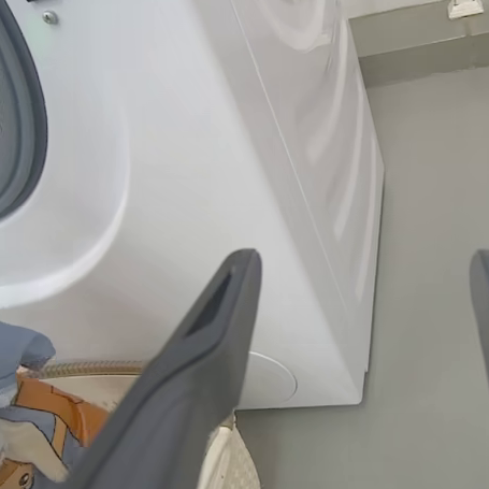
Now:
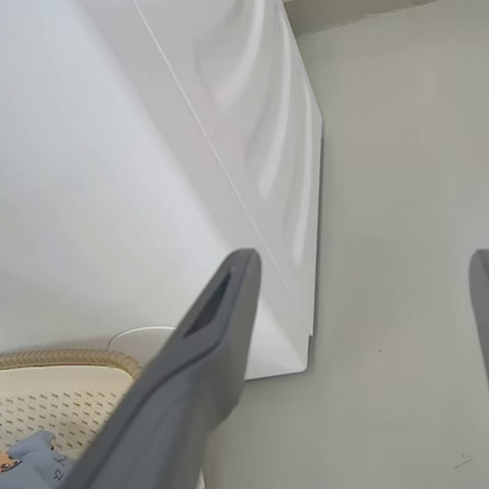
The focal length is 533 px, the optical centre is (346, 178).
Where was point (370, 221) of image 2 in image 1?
[425, 271]
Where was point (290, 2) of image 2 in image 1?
[364, 57]
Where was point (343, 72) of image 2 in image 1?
[405, 126]
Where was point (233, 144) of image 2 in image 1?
[318, 194]
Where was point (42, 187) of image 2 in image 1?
[164, 221]
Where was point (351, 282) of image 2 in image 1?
[406, 326]
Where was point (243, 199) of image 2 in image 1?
[323, 243]
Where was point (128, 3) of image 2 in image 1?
[254, 78]
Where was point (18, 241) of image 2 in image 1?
[133, 264]
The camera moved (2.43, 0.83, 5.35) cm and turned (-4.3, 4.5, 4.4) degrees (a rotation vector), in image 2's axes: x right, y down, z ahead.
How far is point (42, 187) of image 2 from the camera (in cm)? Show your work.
Same point in image 1: (164, 221)
Lens distortion: small
With the camera's turn undone = (164, 221) rotated by (4.3, -4.5, -4.4) degrees = (119, 197)
Shift in x = 119 − 42 = 77 px
Pixels from centre = 119 − 346 = -227 px
Depth = (focal length × move right − pixels from centre × move ahead) ÷ shift = (533 × 2.43 − (-227) × 5.35) ÷ 77 = (1295.19 − (-1214.45)) ÷ 77 = 2509.64 ÷ 77 = 32.6 cm
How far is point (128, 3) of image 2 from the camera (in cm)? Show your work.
Same point in image 1: (254, 78)
Lens distortion: small
With the camera's turn undone = (254, 78) rotated by (4.3, -4.5, -4.4) degrees = (199, 43)
Shift in x = 199 − 128 = 71 px
Pixels from centre = 199 − 346 = -147 px
Depth = (focal length × move right − pixels from centre × move ahead) ÷ shift = (533 × 2.43 − (-147) × 5.35) ÷ 71 = (1295.19 − (-786.45)) ÷ 71 = 2081.64 ÷ 71 = 29.3 cm
